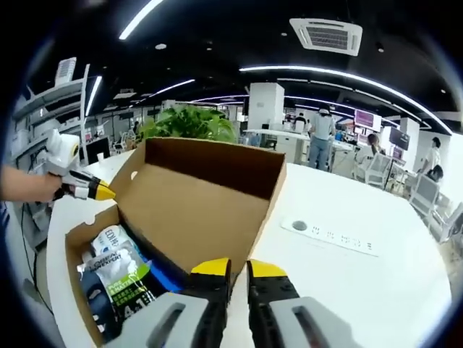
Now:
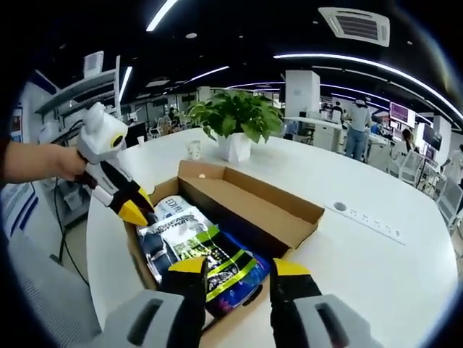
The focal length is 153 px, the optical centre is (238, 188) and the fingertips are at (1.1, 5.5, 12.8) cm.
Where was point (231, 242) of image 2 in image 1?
[158, 283]
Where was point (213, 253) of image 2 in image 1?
[143, 295]
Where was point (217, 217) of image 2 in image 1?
[151, 251]
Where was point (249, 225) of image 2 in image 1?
[175, 264]
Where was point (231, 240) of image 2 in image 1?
[159, 280]
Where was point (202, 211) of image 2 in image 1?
[138, 244]
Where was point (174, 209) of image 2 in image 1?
[111, 242]
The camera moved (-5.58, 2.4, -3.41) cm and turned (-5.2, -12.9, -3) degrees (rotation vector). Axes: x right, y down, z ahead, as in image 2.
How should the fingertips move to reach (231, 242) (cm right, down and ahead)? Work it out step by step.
In image 1: (158, 283)
Lens distortion: too large to triangulate
Depth ≈ 20.6 cm
Right of the camera ≈ -1.0 cm
Down from the camera ≈ 7.6 cm
Offset = (right, down, depth) - fingertips = (-1.0, 7.6, 20.6) - (1.1, 5.5, 12.8) = (-2.1, 2.1, 7.8) cm
If I closed now, would that point be between the fingertips? no
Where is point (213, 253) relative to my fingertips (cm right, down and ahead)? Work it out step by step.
In image 1: (143, 295)
Lens distortion: too large to triangulate
Depth ≈ 18.9 cm
Right of the camera ≈ -3.3 cm
Down from the camera ≈ 8.7 cm
Offset = (right, down, depth) - fingertips = (-3.3, 8.7, 18.9) - (1.1, 5.5, 12.8) = (-4.4, 3.2, 6.1) cm
If I closed now, would that point be between the fingertips? no
